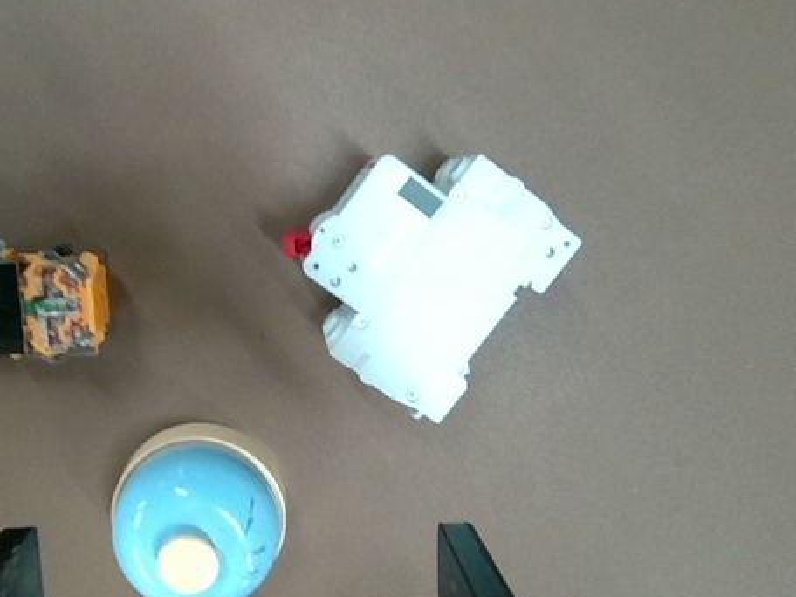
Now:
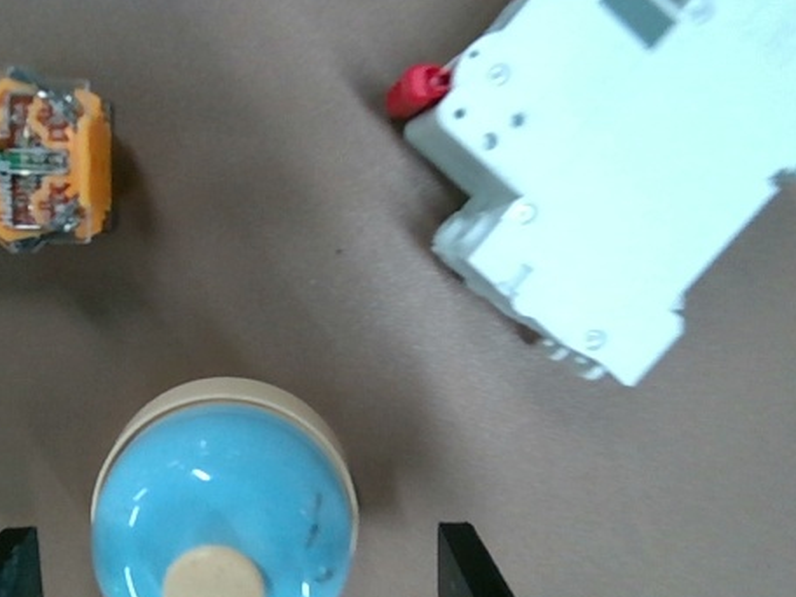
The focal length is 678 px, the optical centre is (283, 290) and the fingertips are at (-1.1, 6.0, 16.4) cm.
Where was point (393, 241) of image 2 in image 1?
[298, 328]
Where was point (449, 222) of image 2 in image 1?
[330, 316]
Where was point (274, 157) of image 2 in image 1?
[215, 279]
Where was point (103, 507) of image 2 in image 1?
[119, 514]
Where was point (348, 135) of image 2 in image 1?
[262, 262]
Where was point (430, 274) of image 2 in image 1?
[320, 350]
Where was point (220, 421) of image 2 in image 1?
[191, 455]
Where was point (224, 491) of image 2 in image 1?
[194, 500]
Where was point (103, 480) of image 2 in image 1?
[118, 497]
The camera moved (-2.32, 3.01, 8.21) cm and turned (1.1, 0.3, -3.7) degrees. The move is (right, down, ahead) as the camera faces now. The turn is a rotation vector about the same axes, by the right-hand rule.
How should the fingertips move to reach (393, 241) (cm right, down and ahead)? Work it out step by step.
Match in image 1: (298, 328)
Lens distortion: small
With the camera's turn undone = (298, 328) rotated by (-1.1, -0.3, 3.7) degrees = (292, 342)
Parallax in x = 292 - 393 = -101 px
Pixels from centre = 292 - 283 = 9 px
Depth = (focal length × move right - pixels from centre × move ahead) / parallax = (678 × (-2.32) - 9 × 8.21) / (-101) = (-1572.96 - 73.89) / (-101) = -1646.85 / (-101) = 16.3 cm
Right of the camera = (x - centre x) × depth / focal length = (393 - 283) × 16.3 / 678 = 2.6 cm
Down from the camera = (y - centre y) × depth / focal length = (241 - 290) × 16.3 / 678 = -1.2 cm
From the fingertips = (right, down, depth) - fingertips = (2.6, -1.2, 16.3) - (-1.1, 6.0, 16.4) = (3.7, -7.2, -0.1) cm
Between the fingers? no
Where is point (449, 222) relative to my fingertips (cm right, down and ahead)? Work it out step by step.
Match in image 1: (330, 316)
Lens distortion: small
With the camera's turn undone = (330, 316) rotated by (-1.1, -0.3, 3.7) degrees = (324, 332)
Parallax in x = 324 - 449 = -125 px
Pixels from centre = 324 - 283 = 41 px
Depth = (focal length × move right - pixels from centre × move ahead) / parallax = (678 × (-2.32) - 41 × 8.21) / (-125) = (-1572.96 - 336.61) / (-125) = -1909.57 / (-125) = 15.3 cm
Right of the camera = (x - centre x) × depth / focal length = (449 - 283) × 15.3 / 678 = 3.7 cm
Down from the camera = (y - centre y) × depth / focal length = (222 - 290) × 15.3 / 678 = -1.5 cm
From the fingertips = (right, down, depth) - fingertips = (3.7, -1.5, 15.3) - (-1.1, 6.0, 16.4) = (4.8, -7.5, -1.1) cm
Between the fingers? no
